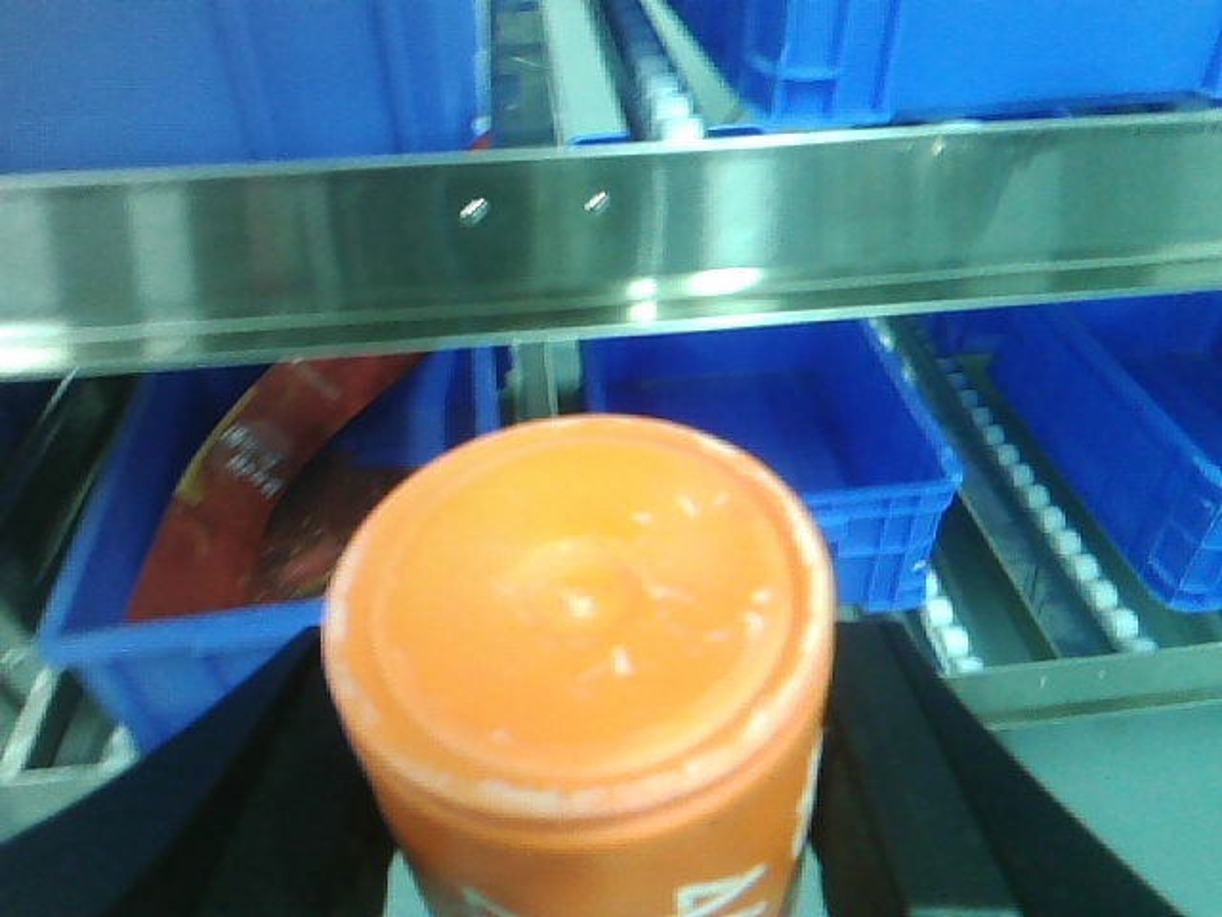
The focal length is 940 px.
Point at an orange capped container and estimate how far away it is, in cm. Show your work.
Pixel: (577, 612)
Endpoints: (325, 665), (831, 665)
Size in pixels = 831 − 325 = 506 px
True size ≈ 4.7 cm
Depth = focal length × true size / size in pixels = 940 × 4.7 / 506 = 8.7 cm
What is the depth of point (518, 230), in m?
0.424
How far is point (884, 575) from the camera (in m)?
0.860
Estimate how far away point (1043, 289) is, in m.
0.476
